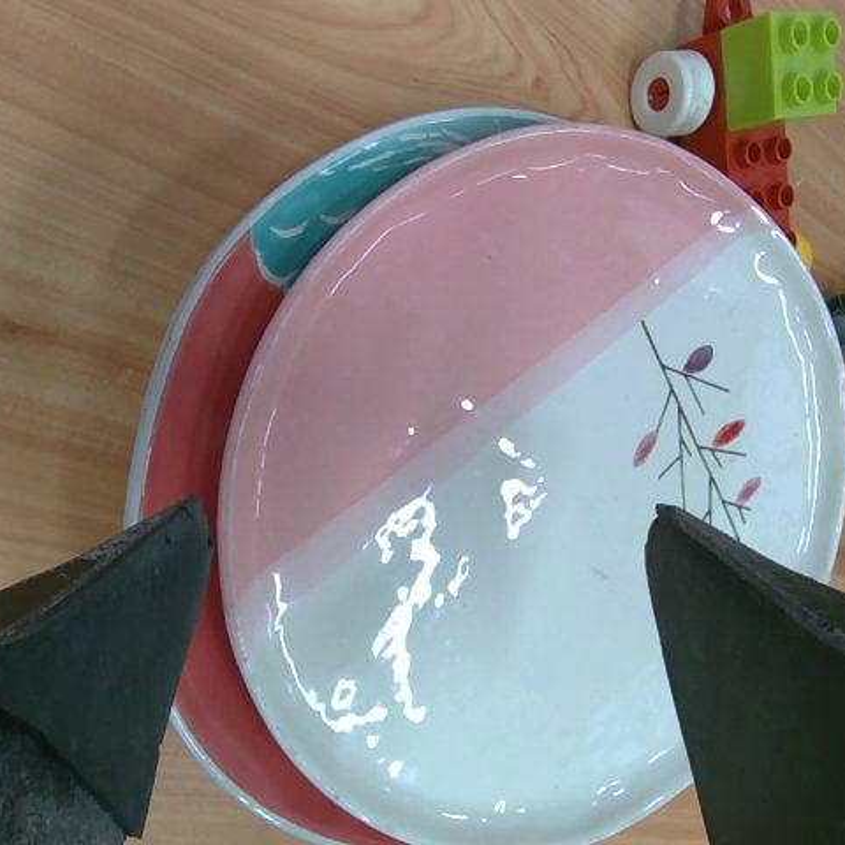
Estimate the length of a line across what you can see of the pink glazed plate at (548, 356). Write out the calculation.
True span ≈ 20.4 cm
Edge pixels: (319, 787), (730, 181)
Span in pixels = sqrt((730 - 319)^2 + (787 - 181)^2) = 732 px
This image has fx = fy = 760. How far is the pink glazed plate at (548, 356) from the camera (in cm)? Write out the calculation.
Depth = focal length * true span / span in pixels = 760 * 20.4 / 732 = 21.2 cm
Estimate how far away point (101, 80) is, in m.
0.183
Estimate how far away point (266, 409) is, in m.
0.176
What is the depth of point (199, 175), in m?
0.197
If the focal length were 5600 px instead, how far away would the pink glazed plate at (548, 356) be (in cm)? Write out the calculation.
Depth = focal length * true span / span in pixels = 5600 * 20.4 / 732 = 156.1 cm
